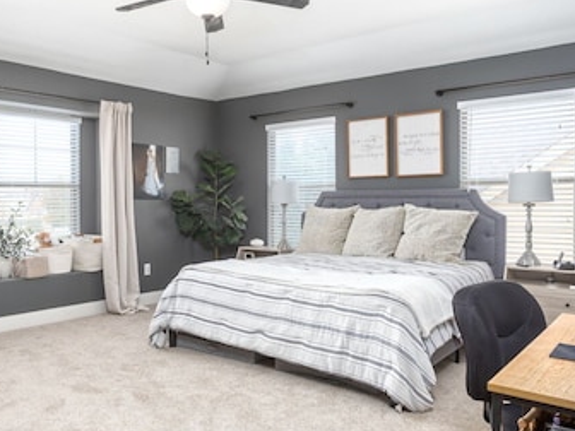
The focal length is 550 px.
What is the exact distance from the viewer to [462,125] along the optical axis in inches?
206

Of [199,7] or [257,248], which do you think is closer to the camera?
[199,7]

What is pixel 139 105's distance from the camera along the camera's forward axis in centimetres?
586

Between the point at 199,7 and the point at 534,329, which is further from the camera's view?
the point at 199,7

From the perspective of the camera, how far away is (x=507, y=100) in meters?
4.98

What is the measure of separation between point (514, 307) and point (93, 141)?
4505 mm

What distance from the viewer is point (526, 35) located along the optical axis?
4.75m

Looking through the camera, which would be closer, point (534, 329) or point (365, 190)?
point (534, 329)

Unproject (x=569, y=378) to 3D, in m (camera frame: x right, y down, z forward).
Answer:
(0.73, 0.43, 1.54)

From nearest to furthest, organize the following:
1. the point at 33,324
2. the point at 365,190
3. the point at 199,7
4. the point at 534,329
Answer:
1. the point at 534,329
2. the point at 199,7
3. the point at 33,324
4. the point at 365,190

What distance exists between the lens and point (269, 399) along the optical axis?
3.18m

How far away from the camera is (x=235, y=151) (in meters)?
6.71

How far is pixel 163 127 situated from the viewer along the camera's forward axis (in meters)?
6.13

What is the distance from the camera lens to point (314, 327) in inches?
136

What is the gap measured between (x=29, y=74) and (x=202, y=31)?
1.66 meters

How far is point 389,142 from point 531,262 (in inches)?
67.7

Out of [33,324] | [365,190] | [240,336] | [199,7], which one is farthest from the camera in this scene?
[365,190]

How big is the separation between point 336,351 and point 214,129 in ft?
13.8

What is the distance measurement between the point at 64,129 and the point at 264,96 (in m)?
2.37

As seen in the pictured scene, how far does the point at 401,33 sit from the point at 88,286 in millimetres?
3827

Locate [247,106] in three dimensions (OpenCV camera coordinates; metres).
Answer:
(-0.51, -1.32, 6.62)

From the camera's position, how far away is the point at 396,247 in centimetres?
494

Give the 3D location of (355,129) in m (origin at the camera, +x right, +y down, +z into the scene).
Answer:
(0.67, -0.90, 5.79)
